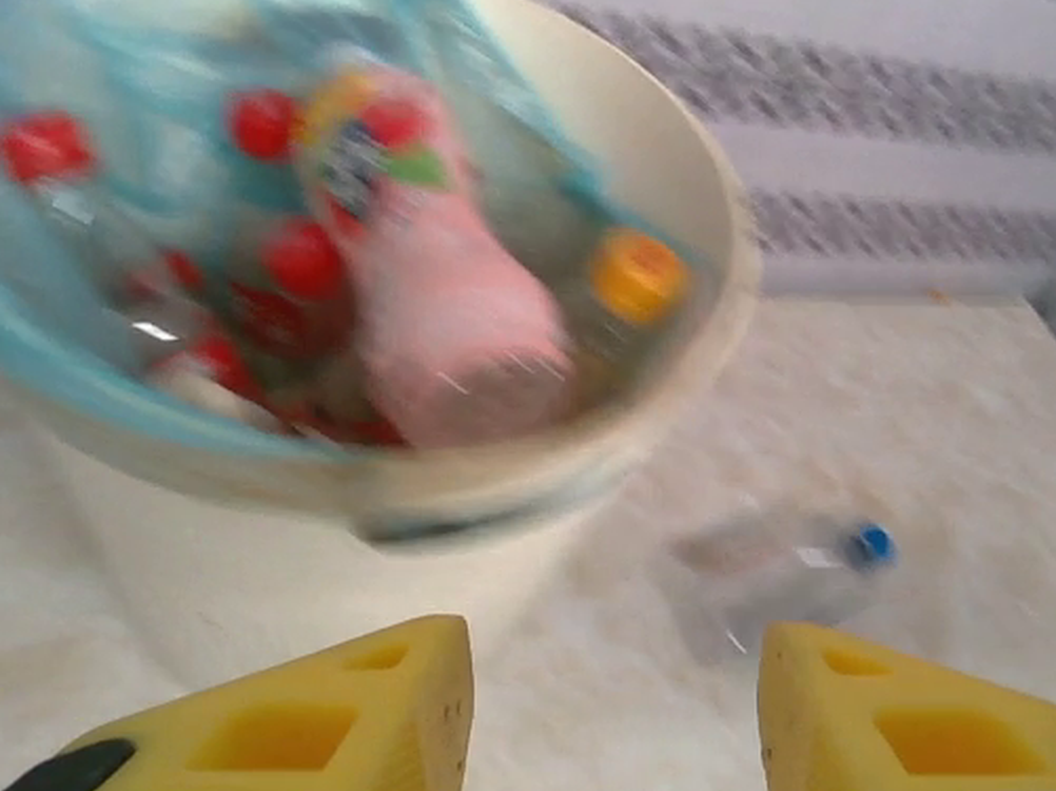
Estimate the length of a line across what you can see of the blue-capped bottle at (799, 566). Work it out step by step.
True span: about 16.0 cm
Edges: (674, 609), (890, 536)
Span in pixels = sqrt((890 - 674)^2 + (609 - 536)^2) = 228 px
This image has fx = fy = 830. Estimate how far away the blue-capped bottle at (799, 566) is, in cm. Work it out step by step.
Depth = focal length * true span / span in pixels = 830 * 16.0 / 228 = 58.2 cm
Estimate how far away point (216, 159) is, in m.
0.333
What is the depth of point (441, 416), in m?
0.256
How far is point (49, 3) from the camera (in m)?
0.265
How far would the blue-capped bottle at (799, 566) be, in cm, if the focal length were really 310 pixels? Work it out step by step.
Depth = focal length * true span / span in pixels = 310 * 16.0 / 228 = 21.8 cm
